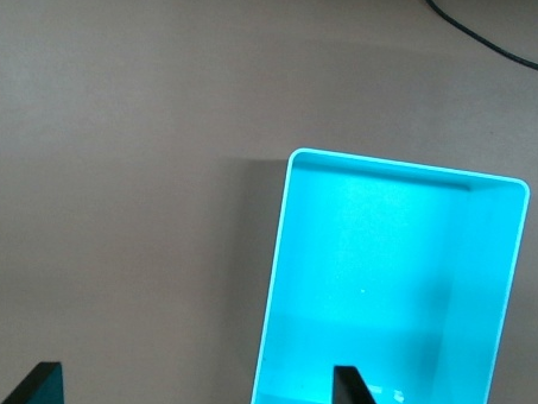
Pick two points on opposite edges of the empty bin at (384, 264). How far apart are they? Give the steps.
Actual size: about 25.0 cm
Opposite edges: (268, 295), (502, 332)
Size in pixels = sqrt((502 - 268)^2 + (332 - 295)^2) = 237 px
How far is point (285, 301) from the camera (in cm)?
55.7
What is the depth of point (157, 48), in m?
0.538
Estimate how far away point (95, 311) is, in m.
0.569
